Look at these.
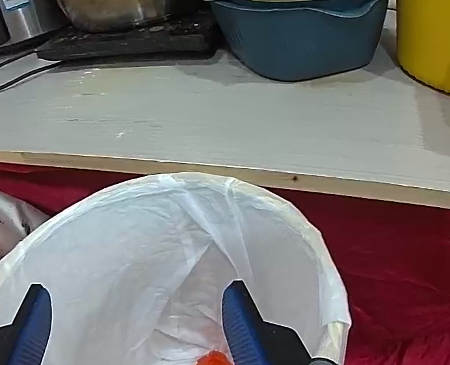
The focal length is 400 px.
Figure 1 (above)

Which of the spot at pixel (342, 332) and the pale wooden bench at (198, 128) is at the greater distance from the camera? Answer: The pale wooden bench at (198, 128)
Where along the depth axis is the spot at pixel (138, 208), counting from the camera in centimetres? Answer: 34.7 cm
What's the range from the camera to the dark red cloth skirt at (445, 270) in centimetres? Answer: 44.7 cm
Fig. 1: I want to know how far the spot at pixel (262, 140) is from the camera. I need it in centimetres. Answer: 35.2 cm
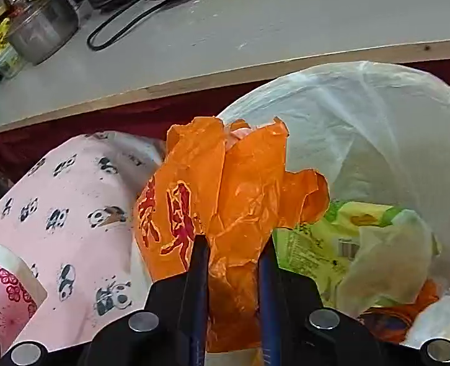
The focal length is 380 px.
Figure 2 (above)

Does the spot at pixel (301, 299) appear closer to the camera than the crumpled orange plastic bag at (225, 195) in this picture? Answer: Yes
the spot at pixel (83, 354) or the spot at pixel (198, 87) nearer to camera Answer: The spot at pixel (83, 354)
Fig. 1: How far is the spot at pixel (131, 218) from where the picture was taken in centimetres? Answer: 34.9 cm
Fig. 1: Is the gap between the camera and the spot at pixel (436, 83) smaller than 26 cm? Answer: No
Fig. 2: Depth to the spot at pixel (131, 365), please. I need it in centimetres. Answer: 6.8 cm
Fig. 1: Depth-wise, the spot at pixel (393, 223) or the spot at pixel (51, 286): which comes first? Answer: The spot at pixel (51, 286)
